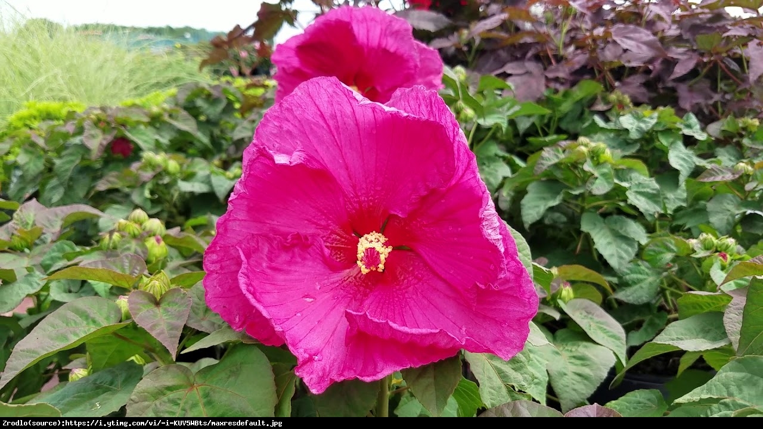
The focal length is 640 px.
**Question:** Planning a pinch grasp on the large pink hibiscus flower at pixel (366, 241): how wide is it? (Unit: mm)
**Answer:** Just about 210 mm.

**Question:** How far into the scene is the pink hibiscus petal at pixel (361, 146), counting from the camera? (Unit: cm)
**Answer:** It's 42.2 cm away.

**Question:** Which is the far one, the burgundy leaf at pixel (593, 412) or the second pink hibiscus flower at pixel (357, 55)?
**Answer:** The second pink hibiscus flower is further away.

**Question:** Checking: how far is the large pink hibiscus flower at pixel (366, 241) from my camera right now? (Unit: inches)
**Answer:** Close to 17.4 in.

